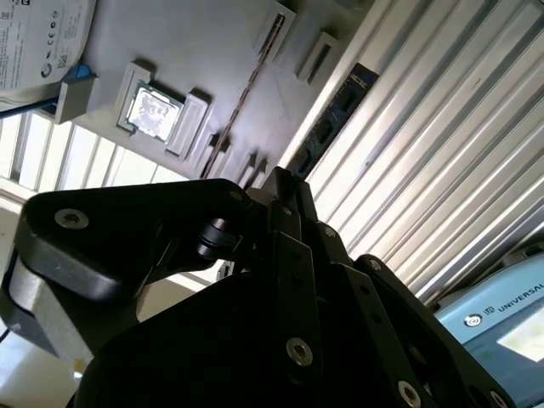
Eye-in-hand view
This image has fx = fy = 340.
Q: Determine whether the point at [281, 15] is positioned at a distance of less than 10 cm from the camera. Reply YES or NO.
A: NO
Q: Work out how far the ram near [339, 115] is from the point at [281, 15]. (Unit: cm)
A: roughly 11.9 cm
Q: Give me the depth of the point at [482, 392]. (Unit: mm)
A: roughly 76 mm
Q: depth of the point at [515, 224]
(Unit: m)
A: roughly 0.319 m
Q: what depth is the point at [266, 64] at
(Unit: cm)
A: roughly 25.1 cm
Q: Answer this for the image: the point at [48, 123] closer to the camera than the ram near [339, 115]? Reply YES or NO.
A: NO
